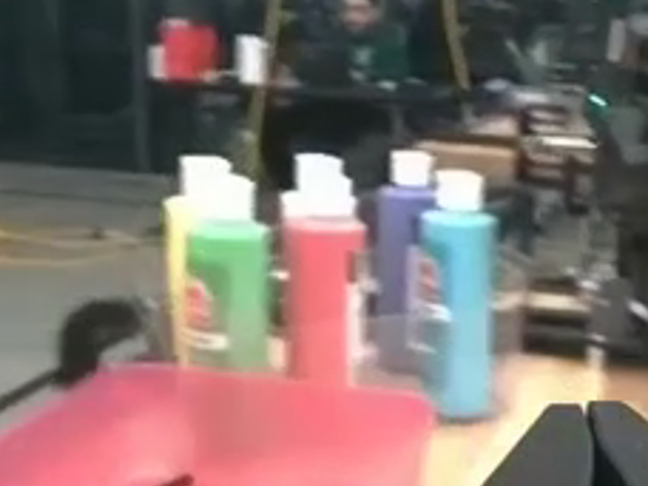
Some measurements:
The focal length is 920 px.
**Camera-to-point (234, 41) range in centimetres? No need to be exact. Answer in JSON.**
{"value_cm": 493}

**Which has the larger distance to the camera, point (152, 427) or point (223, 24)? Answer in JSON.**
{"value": "point (223, 24)"}

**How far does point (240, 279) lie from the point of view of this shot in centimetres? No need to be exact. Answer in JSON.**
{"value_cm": 57}

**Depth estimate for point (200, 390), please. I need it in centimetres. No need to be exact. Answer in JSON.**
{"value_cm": 56}

